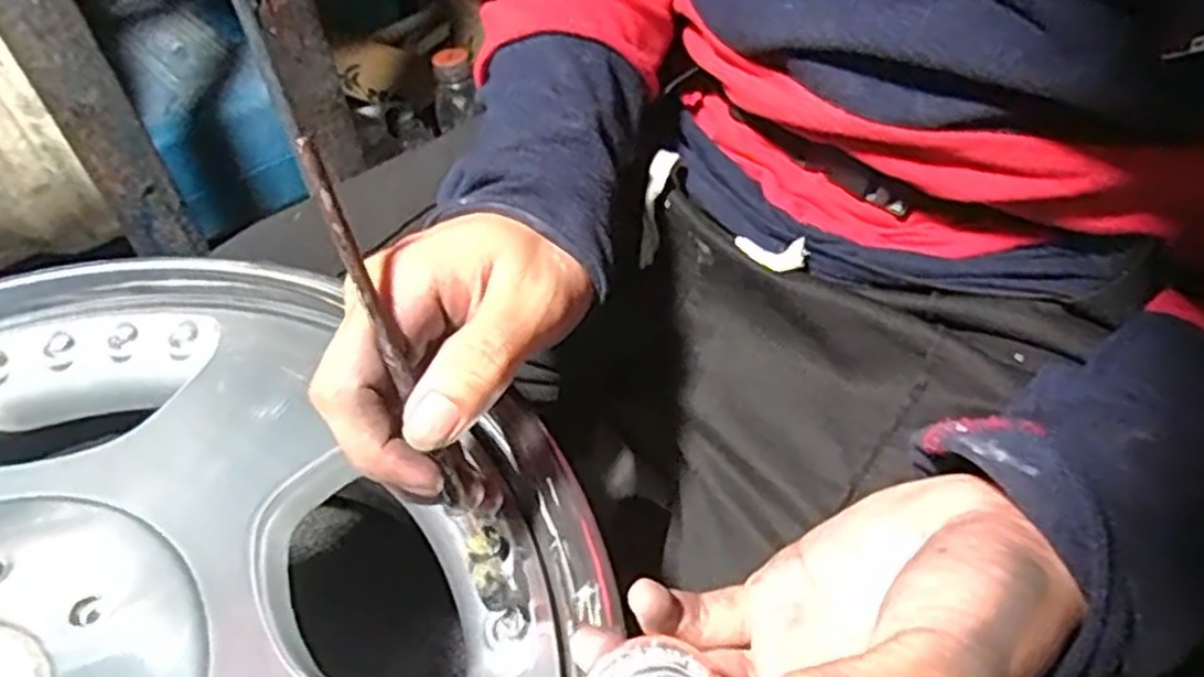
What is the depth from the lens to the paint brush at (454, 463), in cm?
26.1
